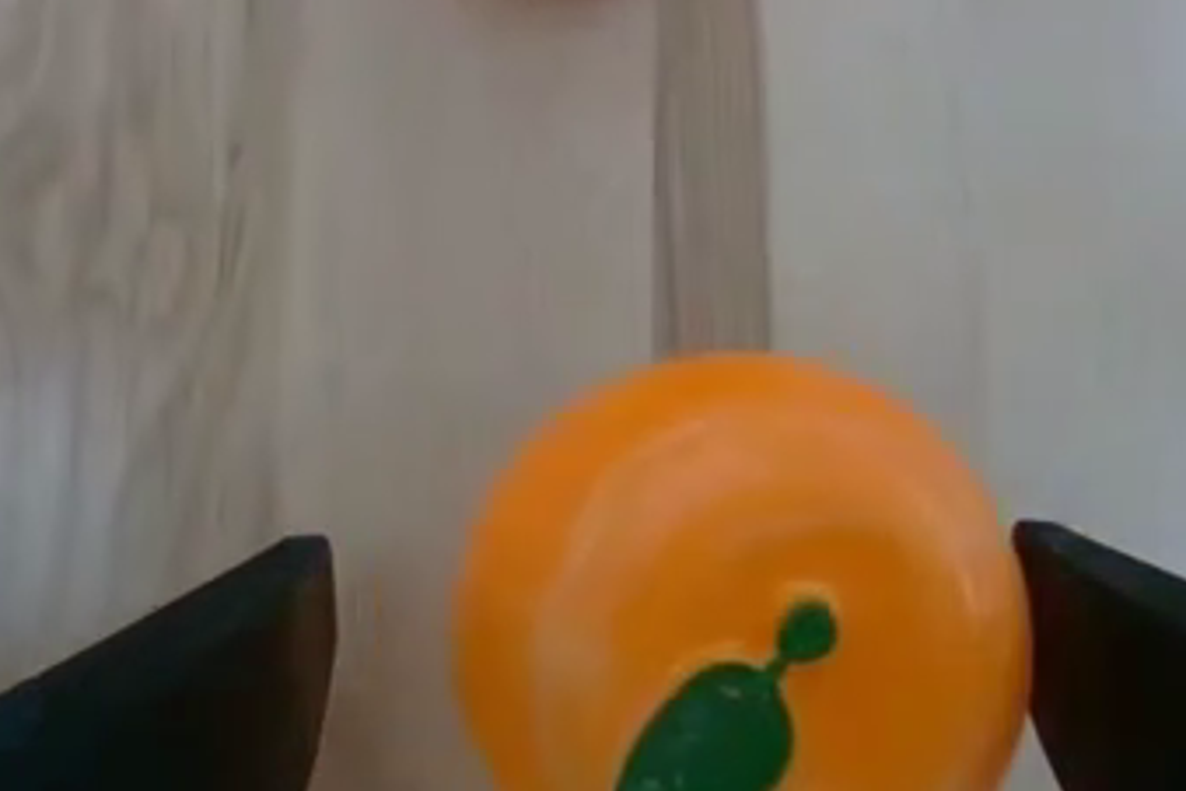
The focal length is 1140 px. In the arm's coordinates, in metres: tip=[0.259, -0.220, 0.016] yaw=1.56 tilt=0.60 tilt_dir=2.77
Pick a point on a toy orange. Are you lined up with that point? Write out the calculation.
Toy orange: pixel (746, 635)
Going straight down, the gripper lands at: (665, 580)
Gap right in the image ≈ -0.001 m
Gap up in the image ≈ -0.005 m
Image right, in the arm's axes = (cos(yaw), sin(yaw)) = (cos(1.56), sin(1.56)) = (0.011, 1.000)
Image up, in the arm's axes = (-sin(yaw), cos(yaw)) = (-1.000, 0.011)
Move = gap right · image right + gap up · image up = -0.001 · (0.011, 1.000) + (-0.005) · (-1.000, 0.011) = (0.005, -0.001) m
Target = tip + move = (0.259, -0.220) + (0.005, -0.001) = (0.264, -0.221) m
Distance to move = √(0.005² + (-0.001)²) = 0.005 m
Lined up (within 0.02 m)? 0.005 < 0.02, so yes
